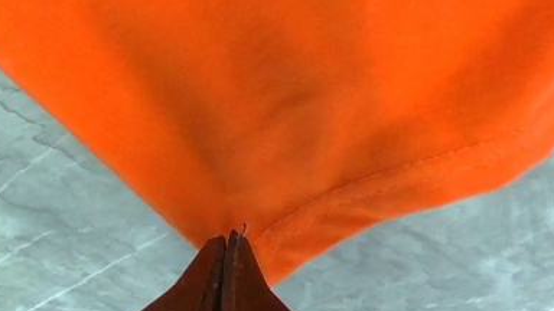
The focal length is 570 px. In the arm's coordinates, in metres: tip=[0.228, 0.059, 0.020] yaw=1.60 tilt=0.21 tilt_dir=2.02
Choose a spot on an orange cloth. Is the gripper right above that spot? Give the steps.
Orange cloth: at (310, 38)
Going straight down, the gripper lands at: (220, 217)
Gap right in the image ≈ 0.022 m
Gap up in the image ≈ 0.053 m
Image right, in the arm's axes = (cos(yaw), sin(yaw)) = (cos(1.60), sin(1.60)) = (-0.029, 1.000)
Image up, in the arm's axes = (-sin(yaw), cos(yaw)) = (-1.000, -0.029)
Move = gap right · image right + gap up · image up = 0.022 · (-0.029, 1.000) + 0.053 · (-1.000, -0.029) = (-0.054, 0.020) m
New position = tip + move = (0.228, 0.059) + (-0.054, 0.020) = (0.174, 0.079) m
Length of the move = √((-0.054)² + 0.020²) = 0.058 m
Lined up (within 0.02 m)? 0.058 ≥ 0.02, so no
